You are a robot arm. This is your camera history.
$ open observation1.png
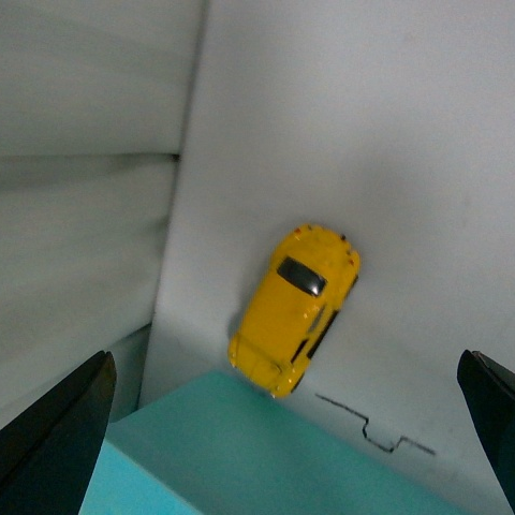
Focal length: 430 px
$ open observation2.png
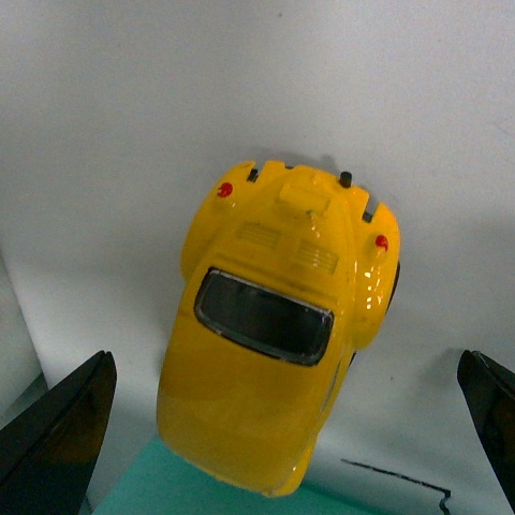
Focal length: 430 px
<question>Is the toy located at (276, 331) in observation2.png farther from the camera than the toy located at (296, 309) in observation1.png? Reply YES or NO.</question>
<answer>NO</answer>
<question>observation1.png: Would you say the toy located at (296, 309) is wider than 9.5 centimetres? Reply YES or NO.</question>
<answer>NO</answer>
